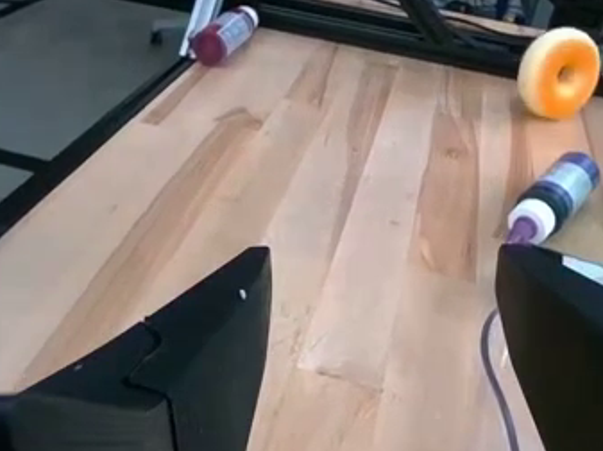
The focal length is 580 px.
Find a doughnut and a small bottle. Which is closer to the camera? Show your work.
Doughnut: at (557, 77), depth: about 54.1 cm
Small bottle: at (550, 201), depth: about 38.5 cm
Comparison: 38.5 < 54.1
Closer: small bottle
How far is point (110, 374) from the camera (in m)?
0.06
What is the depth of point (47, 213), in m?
0.36
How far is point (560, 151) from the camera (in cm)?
50.5
